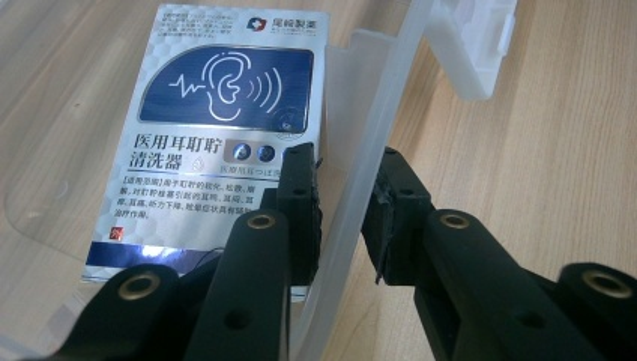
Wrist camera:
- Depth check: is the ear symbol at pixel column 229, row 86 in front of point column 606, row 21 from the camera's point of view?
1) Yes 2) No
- 1
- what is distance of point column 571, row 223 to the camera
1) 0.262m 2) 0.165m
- 2
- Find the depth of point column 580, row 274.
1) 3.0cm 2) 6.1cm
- 2
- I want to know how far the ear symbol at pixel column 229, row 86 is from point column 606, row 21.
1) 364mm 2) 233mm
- 2
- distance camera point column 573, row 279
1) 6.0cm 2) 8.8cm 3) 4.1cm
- 1
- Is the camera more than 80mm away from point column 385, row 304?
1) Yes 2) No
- 1
